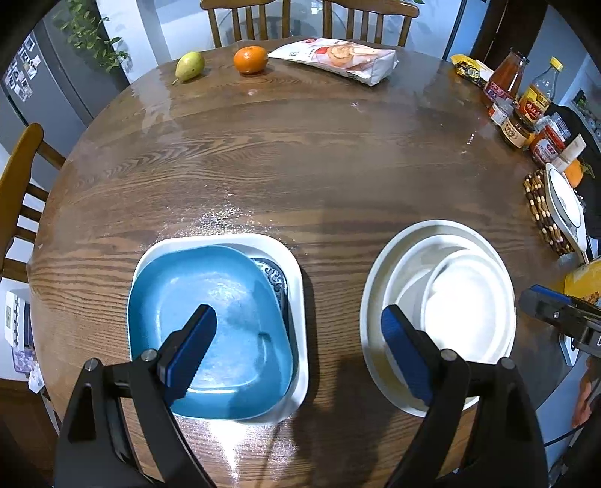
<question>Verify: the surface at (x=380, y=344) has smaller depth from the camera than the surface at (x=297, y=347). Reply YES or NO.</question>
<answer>YES</answer>
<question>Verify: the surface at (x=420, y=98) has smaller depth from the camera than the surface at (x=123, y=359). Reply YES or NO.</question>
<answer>NO</answer>
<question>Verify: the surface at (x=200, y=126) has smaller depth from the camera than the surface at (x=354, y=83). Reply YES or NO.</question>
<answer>YES</answer>
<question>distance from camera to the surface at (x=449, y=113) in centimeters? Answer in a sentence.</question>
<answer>It's roughly 29.3 centimeters from the lens.</answer>
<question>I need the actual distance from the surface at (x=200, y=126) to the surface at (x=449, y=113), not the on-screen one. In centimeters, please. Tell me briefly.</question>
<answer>~40.5 centimeters</answer>
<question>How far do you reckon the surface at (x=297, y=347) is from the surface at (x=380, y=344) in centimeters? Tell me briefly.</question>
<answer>Around 5.9 centimeters, point to point.</answer>
